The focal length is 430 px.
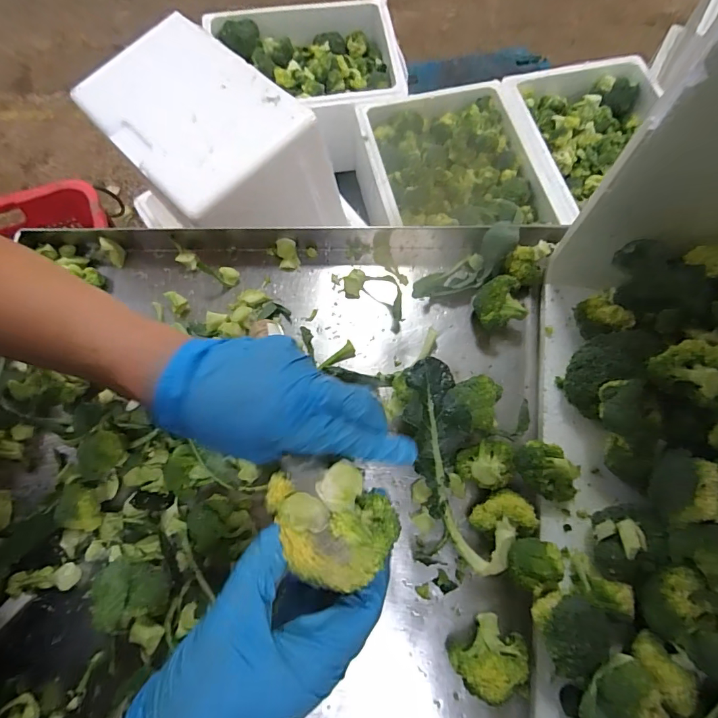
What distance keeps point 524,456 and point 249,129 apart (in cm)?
62.2

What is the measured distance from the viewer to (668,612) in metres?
0.315

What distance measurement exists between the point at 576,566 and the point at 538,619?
6.3 centimetres

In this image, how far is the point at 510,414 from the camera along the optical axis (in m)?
0.448

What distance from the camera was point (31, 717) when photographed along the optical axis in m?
0.342

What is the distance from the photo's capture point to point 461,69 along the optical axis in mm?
1610

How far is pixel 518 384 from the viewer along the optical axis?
45.3 cm

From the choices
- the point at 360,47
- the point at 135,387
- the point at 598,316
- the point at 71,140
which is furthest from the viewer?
the point at 71,140

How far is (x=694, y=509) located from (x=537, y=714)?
0.636ft

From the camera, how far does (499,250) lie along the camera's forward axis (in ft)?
1.534

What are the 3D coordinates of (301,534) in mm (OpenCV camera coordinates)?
(-27, 82, 202)

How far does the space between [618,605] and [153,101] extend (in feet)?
2.980

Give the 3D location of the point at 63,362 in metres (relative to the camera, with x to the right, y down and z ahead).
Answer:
(-0.192, 0.002, 0.280)

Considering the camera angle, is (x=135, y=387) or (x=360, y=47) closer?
(x=135, y=387)

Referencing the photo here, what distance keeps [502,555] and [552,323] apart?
0.232 metres

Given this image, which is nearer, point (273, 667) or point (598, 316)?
point (273, 667)

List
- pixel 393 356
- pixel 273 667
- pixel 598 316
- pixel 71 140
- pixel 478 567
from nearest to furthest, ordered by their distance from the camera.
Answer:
pixel 273 667, pixel 478 567, pixel 598 316, pixel 393 356, pixel 71 140

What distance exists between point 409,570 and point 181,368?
27.5cm

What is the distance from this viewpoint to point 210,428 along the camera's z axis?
24.8 centimetres

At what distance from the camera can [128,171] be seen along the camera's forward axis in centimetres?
153.2

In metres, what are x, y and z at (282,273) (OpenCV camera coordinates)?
(-0.088, -0.097, 0.491)

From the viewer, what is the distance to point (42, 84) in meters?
1.663
